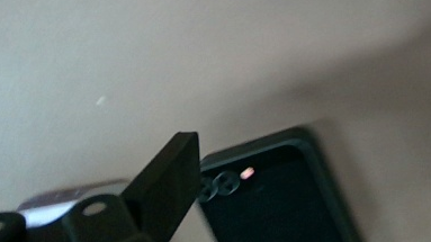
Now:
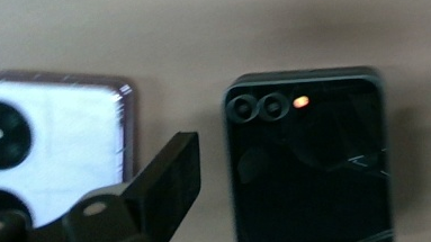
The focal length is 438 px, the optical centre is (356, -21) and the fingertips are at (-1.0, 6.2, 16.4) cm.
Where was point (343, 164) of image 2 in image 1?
[297, 213]
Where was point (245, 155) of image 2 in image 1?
[220, 223]
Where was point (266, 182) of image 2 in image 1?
[243, 239]
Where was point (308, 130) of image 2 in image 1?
[259, 195]
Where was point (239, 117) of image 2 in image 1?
[205, 197]
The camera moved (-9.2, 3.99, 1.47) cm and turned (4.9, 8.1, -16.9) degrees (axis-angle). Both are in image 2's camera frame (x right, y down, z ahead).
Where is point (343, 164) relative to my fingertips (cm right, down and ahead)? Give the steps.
Same point in image 1: (297, 213)
Lens distortion: small
Corrected for the turn = (297, 213) rotated by (-4.9, -8.1, 16.9) degrees = (150, 234)
Parallax in x = 150 - 343 = -193 px
Pixels from centre = 150 - 356 = -206 px
Depth = (focal length * move right - pixels from centre * move ahead) / parallax = (438 * (-9.2) - (-206) * 1.47) / (-193) = (-4029.6 - (-302.82)) / (-193) = -3726.78 / (-193) = 19.3 cm
Right of the camera ~ -0.6 cm
Down from the camera ~ 8.3 cm
Offset = (right, down, depth) - fingertips = (-0.6, 8.3, 19.3) - (-1.0, 6.2, 16.4) = (0.4, 2.1, 2.9) cm
Is that point where the fingertips would close? no
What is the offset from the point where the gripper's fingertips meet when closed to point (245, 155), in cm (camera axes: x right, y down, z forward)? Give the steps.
Same point in image 1: (220, 223)
Lens distortion: small
Corrected for the turn = (220, 223) rotated by (-4.9, -8.1, 16.9) degrees = (59, 227)
Parallax in x = 59 - 245 = -186 px
Pixels from centre = 59 - 356 = -297 px
Depth = (focal length * move right - pixels from centre * move ahead) / parallax = (438 * (-9.2) - (-297) * 1.47) / (-186) = (-4029.6 - (-436.59)) / (-186) = -3593.01 / (-186) = 19.3 cm
Right of the camera = (x - centre x) * depth / focal length = (245 - 356) * 19.3 / 438 = -4.9 cm
Down from the camera = (y - centre y) * depth / focal length = (155 - (-21)) * 19.3 / 438 = 7.8 cm
Offset = (right, down, depth) - fingertips = (-4.9, 7.8, 19.3) - (-1.0, 6.2, 16.4) = (-3.9, 1.6, 2.9) cm
Is that point where the fingertips would close? no
